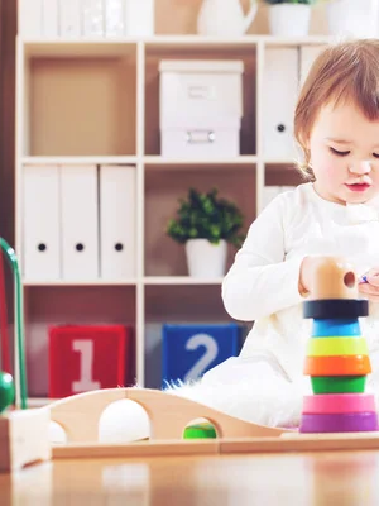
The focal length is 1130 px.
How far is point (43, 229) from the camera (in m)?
3.127
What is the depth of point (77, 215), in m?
3.135
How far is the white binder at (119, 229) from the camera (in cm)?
314.8
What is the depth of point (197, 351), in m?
3.055
